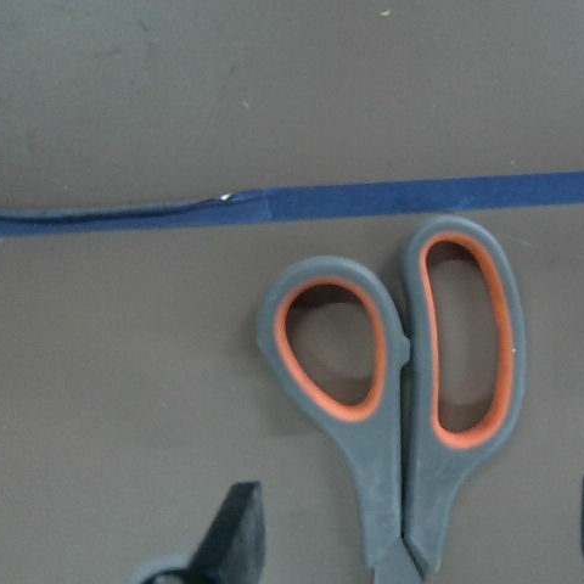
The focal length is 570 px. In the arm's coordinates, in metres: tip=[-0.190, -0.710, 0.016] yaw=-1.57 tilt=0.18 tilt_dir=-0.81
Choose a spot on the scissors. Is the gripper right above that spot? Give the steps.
Scissors: pixel (405, 520)
Where the gripper would land: (415, 490)
Offset right in the image ≈ -0.002 m
Offset up in the image ≈ -0.010 m
Image right, in the arm's axes = (cos(yaw), sin(yaw)) = (cos(-1.57), sin(-1.57)) = (0.001, -1.000)
Image up, in the arm's axes = (-sin(yaw), cos(yaw)) = (1.000, 0.001)
Move = offset right * image right + offset up * image up = -0.002 * (0.001, -1.000) + (-0.010) * (1.000, 0.001) = (-0.010, 0.002) m
New position = tip + move = (-0.190, -0.710) + (-0.010, 0.002) = (-0.200, -0.708) m
Length of the move = sqrt((-0.010)^2 + 0.002^2) = 0.010 m
Lined up (within 0.02 m)? 0.010 < 0.02, so yes
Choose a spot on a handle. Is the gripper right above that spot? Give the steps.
Handle: pixel (443, 455)
Where the gripper would land: (415, 490)
Offset right in the image ≈ 0.009 m
Offset up in the image ≈ 0.010 m
Image right, in the arm's axes = (cos(yaw), sin(yaw)) = (cos(-1.57), sin(-1.57)) = (0.001, -1.000)
Image up, in the arm's axes = (-sin(yaw), cos(yaw)) = (1.000, 0.001)
Move = offset right * image right + offset up * image up = 0.009 * (0.001, -1.000) + 0.010 * (1.000, 0.001) = (0.010, -0.009) m
New position = tip + move = (-0.190, -0.710) + (0.010, -0.009) = (-0.180, -0.719) m
Length of the move = sqrt(0.010^2 + (-0.009)^2) = 0.013 m
Lined up (within 0.02 m)? 0.013 < 0.02, so yes
